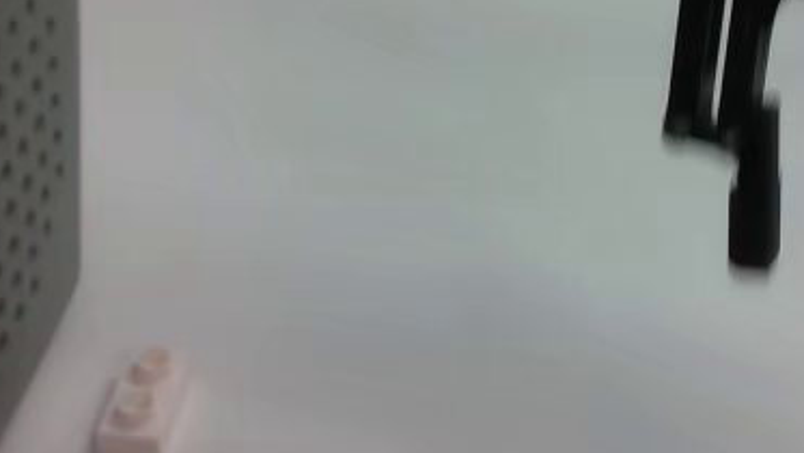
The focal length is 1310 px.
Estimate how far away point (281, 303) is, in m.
0.38
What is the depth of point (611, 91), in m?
0.49
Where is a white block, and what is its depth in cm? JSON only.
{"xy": [136, 421], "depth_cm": 32.2}
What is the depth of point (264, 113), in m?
0.46
